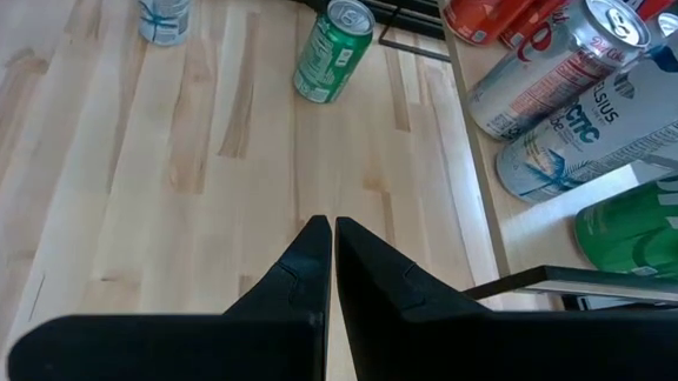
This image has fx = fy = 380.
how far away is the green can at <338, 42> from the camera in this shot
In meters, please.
0.399 m.

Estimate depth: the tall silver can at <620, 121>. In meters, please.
0.237 m.

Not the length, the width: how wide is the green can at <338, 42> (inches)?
2.4 in.

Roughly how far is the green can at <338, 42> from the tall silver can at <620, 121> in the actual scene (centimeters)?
25.1 cm.

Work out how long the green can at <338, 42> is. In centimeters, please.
12.4 cm.

